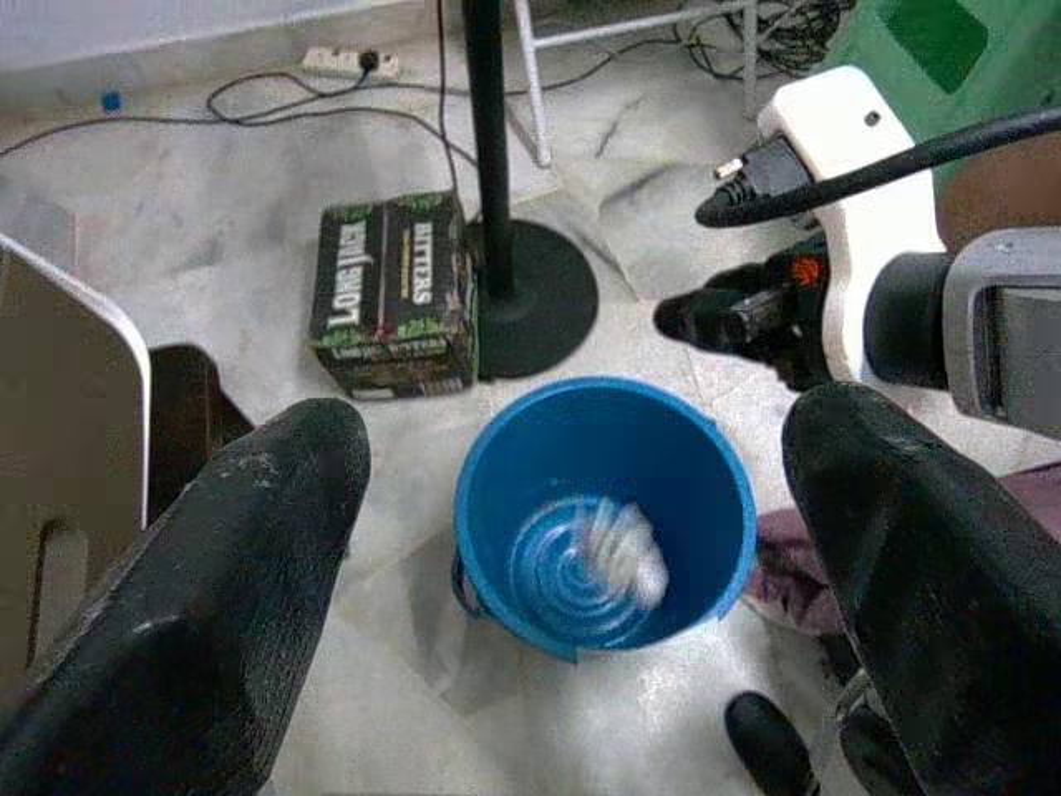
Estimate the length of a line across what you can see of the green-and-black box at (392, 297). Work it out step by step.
Physical size: about 25.4 cm
Edges: (390, 200), (394, 394)
Apparent size = sqrt((394 - 390)^2 + (394 - 200)^2) = 194 px
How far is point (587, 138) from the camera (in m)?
1.154
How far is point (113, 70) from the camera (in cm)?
114.7
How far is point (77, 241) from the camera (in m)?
1.030
